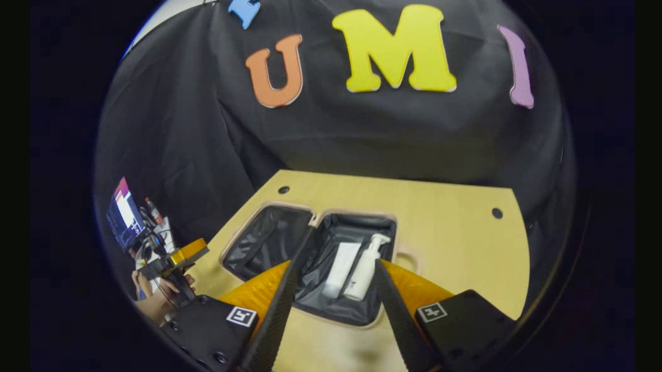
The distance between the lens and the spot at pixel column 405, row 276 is 11.7 centimeters.
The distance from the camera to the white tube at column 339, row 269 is 44.5 centimeters.
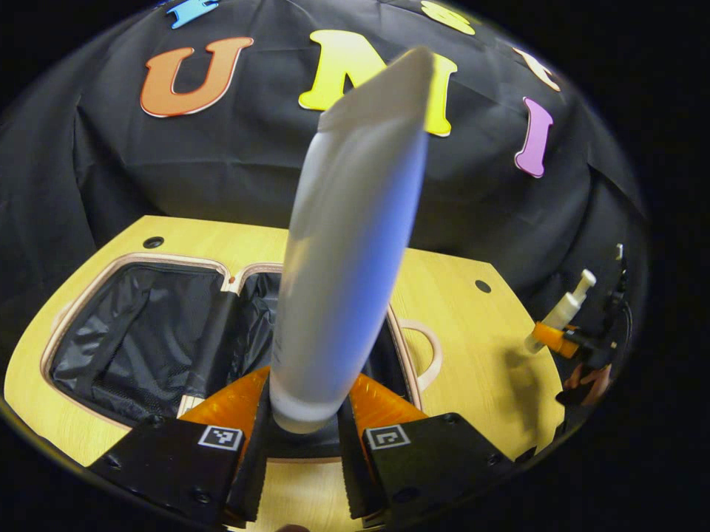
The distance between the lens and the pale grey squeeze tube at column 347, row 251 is 6.1 centimeters.
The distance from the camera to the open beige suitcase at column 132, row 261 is 24.5 centimeters.
